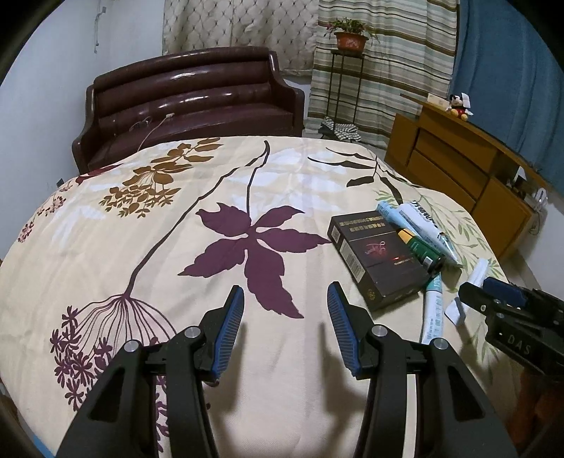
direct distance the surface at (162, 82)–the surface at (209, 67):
46 cm
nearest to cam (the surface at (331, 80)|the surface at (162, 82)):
The surface at (162, 82)
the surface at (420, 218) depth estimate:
20 cm
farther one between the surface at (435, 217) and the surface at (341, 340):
The surface at (435, 217)
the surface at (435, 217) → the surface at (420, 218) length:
7 cm
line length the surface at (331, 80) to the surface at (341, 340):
223 cm
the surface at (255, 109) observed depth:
160 cm
